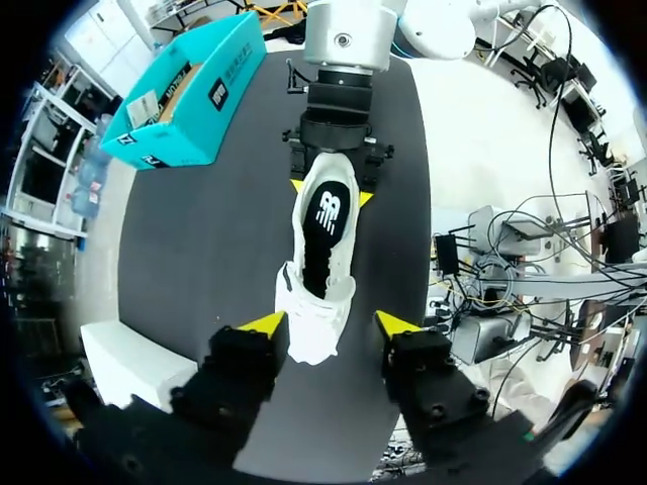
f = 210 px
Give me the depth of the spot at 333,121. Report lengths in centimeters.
17.8 centimeters or so.
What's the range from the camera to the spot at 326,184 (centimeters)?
The spot at 326,184 sits about 30.8 centimeters away.
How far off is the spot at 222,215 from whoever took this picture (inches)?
The camera is 13.6 inches from the spot at 222,215.
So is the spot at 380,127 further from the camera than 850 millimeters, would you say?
no
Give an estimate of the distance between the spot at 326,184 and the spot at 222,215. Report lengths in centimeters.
The distance is about 19.4 centimeters.
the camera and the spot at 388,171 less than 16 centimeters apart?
no
